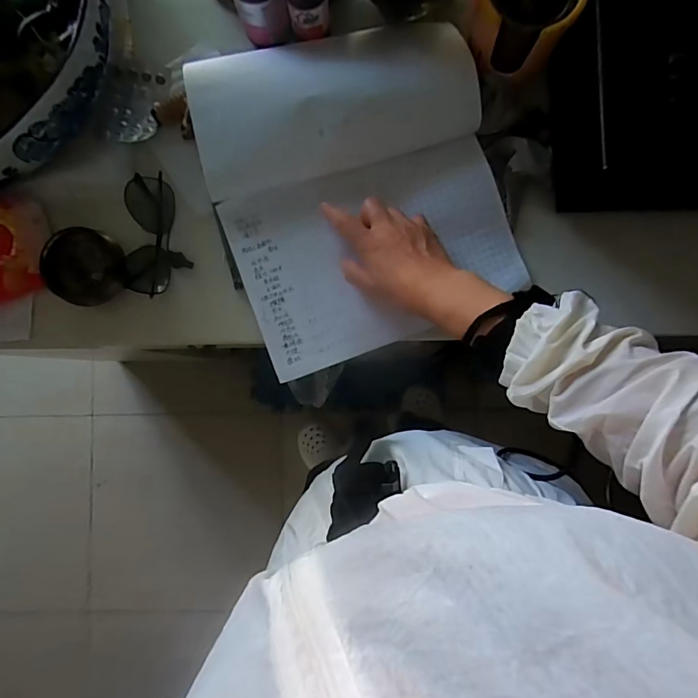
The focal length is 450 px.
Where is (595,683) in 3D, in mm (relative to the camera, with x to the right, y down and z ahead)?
(76, 104, 141)

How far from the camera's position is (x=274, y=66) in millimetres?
459

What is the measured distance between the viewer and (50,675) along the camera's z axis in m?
1.41

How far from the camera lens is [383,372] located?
1.34 m

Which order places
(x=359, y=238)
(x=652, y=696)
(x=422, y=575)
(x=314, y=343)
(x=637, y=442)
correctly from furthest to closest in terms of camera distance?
(x=314, y=343) → (x=359, y=238) → (x=637, y=442) → (x=422, y=575) → (x=652, y=696)

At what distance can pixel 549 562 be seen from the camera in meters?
0.17

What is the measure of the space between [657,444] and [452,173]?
340 millimetres

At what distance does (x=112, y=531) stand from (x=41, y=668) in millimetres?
441

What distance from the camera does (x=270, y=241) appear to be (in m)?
0.50

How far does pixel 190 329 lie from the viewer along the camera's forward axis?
524mm

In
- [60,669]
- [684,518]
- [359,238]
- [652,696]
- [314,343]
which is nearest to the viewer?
[652,696]

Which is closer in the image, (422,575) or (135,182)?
(422,575)

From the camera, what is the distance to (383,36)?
501 millimetres

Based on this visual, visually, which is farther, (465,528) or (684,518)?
(684,518)

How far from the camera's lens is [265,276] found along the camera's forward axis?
1.638ft

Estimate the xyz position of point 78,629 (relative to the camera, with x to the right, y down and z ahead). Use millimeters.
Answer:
(-851, 882, 1428)

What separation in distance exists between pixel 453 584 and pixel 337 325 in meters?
0.34

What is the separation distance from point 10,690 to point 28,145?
5.662ft

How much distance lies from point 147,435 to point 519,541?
1589mm

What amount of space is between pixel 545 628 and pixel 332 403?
1239mm

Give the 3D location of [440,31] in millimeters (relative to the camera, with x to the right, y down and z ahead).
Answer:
(101, -351, 502)

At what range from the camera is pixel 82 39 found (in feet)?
1.50

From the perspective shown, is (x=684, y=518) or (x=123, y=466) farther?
(x=123, y=466)
